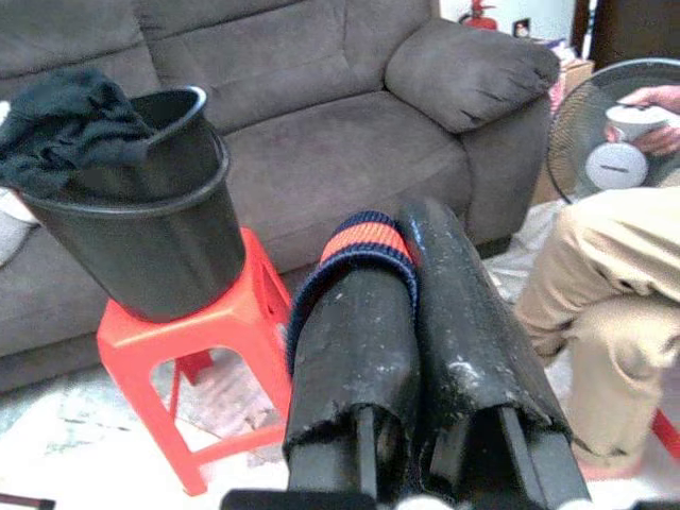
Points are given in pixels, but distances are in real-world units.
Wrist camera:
Input: What is the direct line distance between the spot at (x=630, y=350) and the spot at (x=438, y=270)? Use a full sentence.
Output: The spot at (x=438, y=270) lies at a distance from the spot at (x=630, y=350) of about 616 mm.
Input: What's the range from the camera to the spot at (x=630, y=350)? Use a full sentence.
Output: The camera is separated from the spot at (x=630, y=350) by 549 mm.
Input: What's the camera depth reading for the spot at (x=45, y=407)? Use a full sentence.
Output: Judging by eye, the spot at (x=45, y=407) is 1175 mm from the camera.
